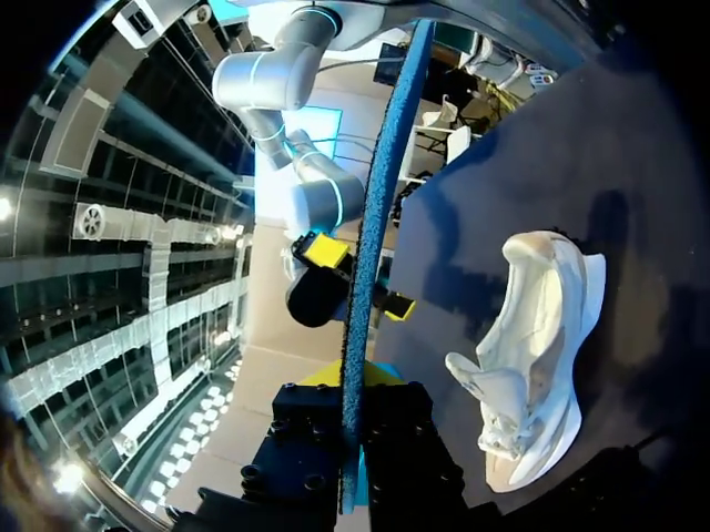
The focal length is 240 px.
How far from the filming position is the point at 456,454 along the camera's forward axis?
286mm

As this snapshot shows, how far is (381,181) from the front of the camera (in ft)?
0.207

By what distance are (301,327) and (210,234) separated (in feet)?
15.061

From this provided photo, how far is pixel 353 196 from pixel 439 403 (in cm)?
45.9

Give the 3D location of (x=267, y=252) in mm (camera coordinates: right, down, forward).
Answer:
(-872, -199, 2300)

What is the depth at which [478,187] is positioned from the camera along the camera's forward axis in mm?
423

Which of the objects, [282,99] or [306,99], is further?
[306,99]

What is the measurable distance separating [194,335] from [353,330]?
7000mm

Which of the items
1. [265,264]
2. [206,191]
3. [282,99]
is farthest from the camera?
[206,191]

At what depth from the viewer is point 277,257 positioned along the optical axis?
2320mm

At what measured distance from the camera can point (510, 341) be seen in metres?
0.183

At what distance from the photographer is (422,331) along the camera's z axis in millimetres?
587

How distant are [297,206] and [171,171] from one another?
520.7 cm

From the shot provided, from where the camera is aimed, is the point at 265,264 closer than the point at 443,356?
No

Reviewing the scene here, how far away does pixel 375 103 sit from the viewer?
6.375ft

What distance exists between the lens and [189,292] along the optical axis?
4.987m

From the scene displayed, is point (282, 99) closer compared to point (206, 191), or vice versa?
point (282, 99)

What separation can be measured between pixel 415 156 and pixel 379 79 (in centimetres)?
99.6

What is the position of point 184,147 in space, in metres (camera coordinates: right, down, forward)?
(-3.572, -2.629, 3.512)

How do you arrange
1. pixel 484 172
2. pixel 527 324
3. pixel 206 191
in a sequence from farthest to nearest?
pixel 206 191 → pixel 484 172 → pixel 527 324

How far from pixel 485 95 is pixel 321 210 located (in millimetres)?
2219

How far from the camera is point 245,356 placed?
2.462 meters

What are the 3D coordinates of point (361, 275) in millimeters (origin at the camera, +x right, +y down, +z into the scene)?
(2, 1, 68)
